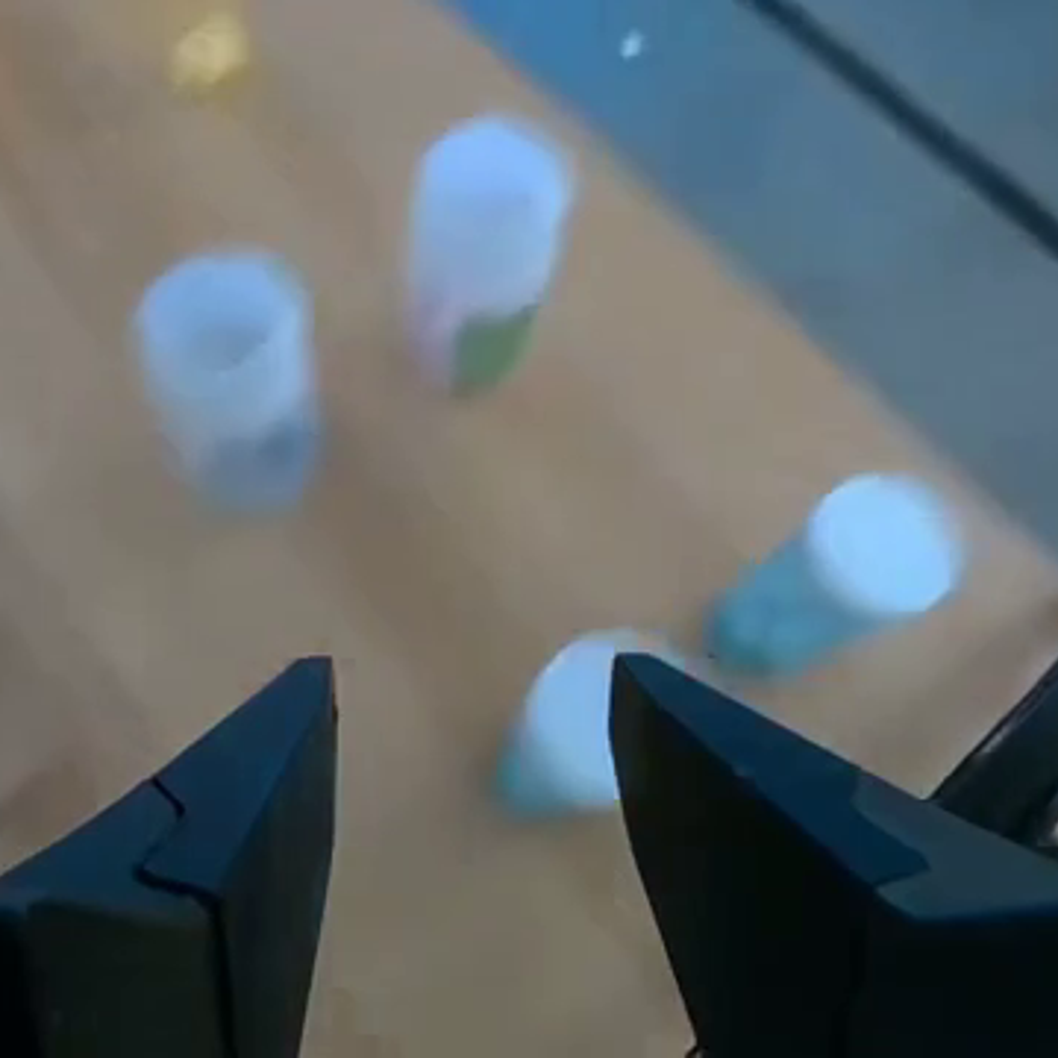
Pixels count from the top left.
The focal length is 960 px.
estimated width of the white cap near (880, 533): 26 mm
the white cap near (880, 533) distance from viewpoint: 169 mm
